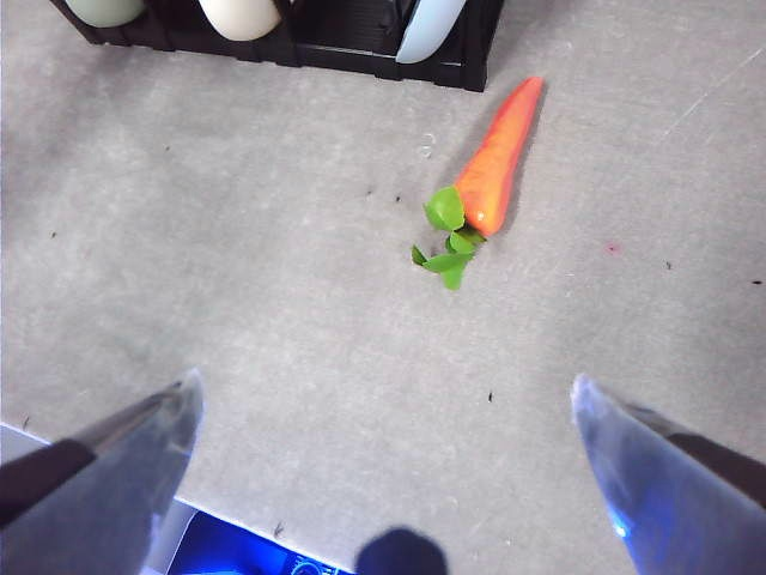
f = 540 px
What's the distance to the carrot at pixel (485, 182) from the camera position? Give it in cm.
=> Roughly 37.2 cm.
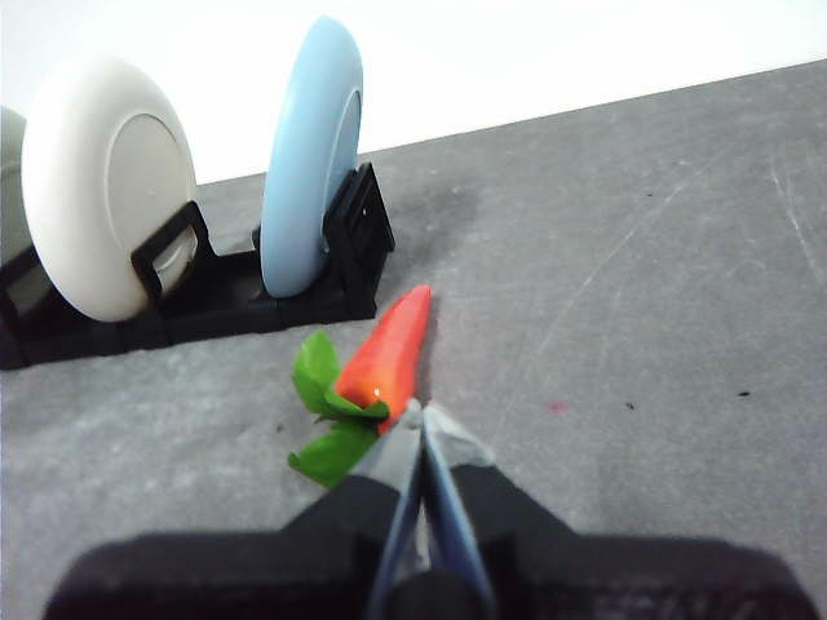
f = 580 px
What's the distance to the blue plate at pixel (317, 134) from the camera position? Give it in cm.
=> Roughly 34.6 cm.
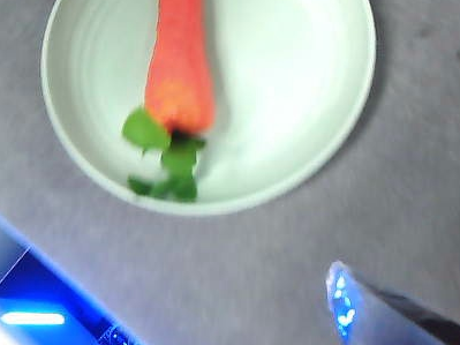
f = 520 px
What's the distance to the white plate at pixel (289, 17) from the camera position? Give it in cm.
=> Roughly 32.6 cm.
